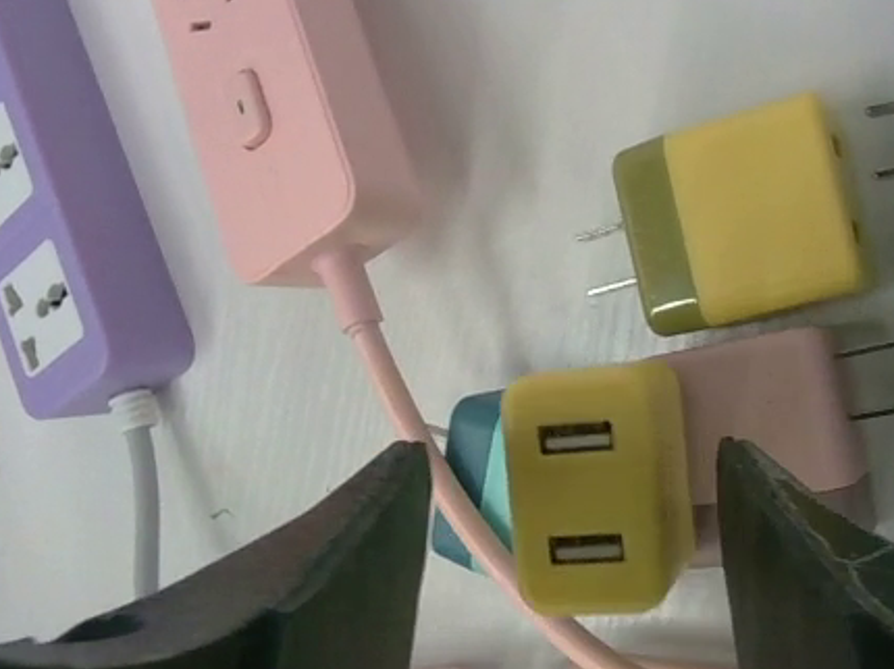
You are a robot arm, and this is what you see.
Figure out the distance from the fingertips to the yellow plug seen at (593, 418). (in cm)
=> 0.8 centimeters
